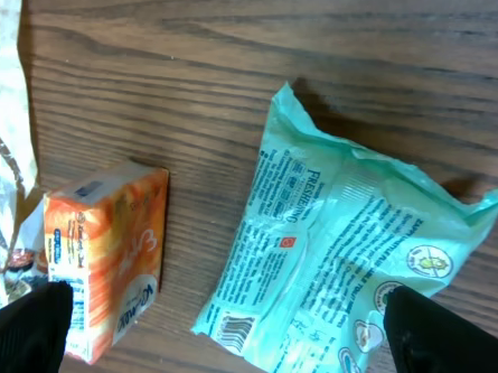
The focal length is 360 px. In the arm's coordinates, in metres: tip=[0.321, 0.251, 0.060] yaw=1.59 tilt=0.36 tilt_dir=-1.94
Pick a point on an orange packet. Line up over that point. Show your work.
Orange packet: at (105, 210)
Where the gripper would land: (265, 239)
Error right in the image: about -0.056 m
Error up in the image: about 0.008 m
Image right, in the arm's axes = (cos(yaw), sin(yaw)) = (cos(1.59), sin(1.59)) = (-0.019, 1.000)
Image up, in the arm's axes = (-sin(yaw), cos(yaw)) = (-1.000, -0.019)
Move = error right * image right + error up * image up = -0.056 * (-0.019, 1.000) + 0.008 * (-1.000, -0.019) = (-0.007, -0.056) m
Goal = tip + move = (0.321, 0.251) + (-0.007, -0.056) = (0.314, 0.195) m
Distance to move = sqrt((-0.007)^2 + (-0.056)^2) = 0.056 m
Lined up already (within 0.02 m)? 0.056 >= 0.02, so no
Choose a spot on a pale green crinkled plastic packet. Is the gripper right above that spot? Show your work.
Pale green crinkled plastic packet: at (354, 229)
Where the gripper would land: (265, 239)
Error right in the image: about 0.029 m
Error up in the image: about 0.006 m
Image right, in the arm's axes = (cos(yaw), sin(yaw)) = (cos(1.59), sin(1.59)) = (-0.019, 1.000)
Image up, in the arm's axes = (-sin(yaw), cos(yaw)) = (-1.000, -0.019)
Move = error right * image right + error up * image up = 0.029 * (-0.019, 1.000) + 0.006 * (-1.000, -0.019) = (-0.007, 0.029) m
Goal = tip + move = (0.321, 0.251) + (-0.007, 0.029) = (0.314, 0.280) m
Distance to move = sqrt((-0.007)^2 + 0.029^2) = 0.030 m
Lined up (within 0.02 m)? 0.030 >= 0.02, so no
